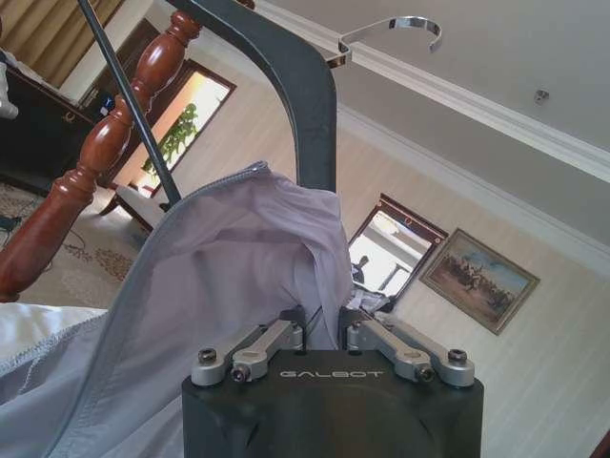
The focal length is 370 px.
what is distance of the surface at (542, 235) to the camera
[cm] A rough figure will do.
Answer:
~331 cm.
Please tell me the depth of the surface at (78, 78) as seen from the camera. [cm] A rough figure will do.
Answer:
~448 cm.
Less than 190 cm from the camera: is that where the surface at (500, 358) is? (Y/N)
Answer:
N.
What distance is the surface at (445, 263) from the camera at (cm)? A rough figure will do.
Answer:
~348 cm.
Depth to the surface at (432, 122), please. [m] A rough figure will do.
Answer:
~3.18 m.
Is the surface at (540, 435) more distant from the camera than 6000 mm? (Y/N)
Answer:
N.
